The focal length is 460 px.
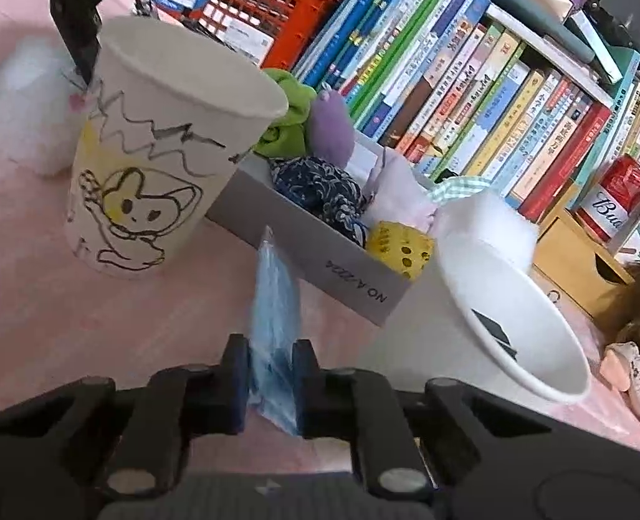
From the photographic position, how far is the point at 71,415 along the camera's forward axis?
67 mm

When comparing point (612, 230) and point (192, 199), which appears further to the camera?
point (612, 230)

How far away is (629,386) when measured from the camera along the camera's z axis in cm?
41.3

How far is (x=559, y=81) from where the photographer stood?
50.7 cm

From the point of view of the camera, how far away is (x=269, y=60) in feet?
1.686

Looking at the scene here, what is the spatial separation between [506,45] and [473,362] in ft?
1.680

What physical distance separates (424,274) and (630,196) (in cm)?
51.3

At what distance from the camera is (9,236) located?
0.508 ft

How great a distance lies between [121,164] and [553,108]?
0.552 meters

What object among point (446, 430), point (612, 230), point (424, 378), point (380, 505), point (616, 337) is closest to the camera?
point (380, 505)

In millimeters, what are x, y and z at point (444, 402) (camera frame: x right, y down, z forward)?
(23, 26, 81)

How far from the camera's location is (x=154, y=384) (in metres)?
0.083

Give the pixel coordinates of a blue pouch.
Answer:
[275,325]

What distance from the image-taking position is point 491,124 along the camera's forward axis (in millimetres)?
557

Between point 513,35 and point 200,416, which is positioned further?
point 513,35

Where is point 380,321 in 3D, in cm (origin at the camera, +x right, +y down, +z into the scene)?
(3.3, 3.3, 25.0)

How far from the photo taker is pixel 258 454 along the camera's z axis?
0.505 feet

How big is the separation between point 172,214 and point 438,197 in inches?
10.14
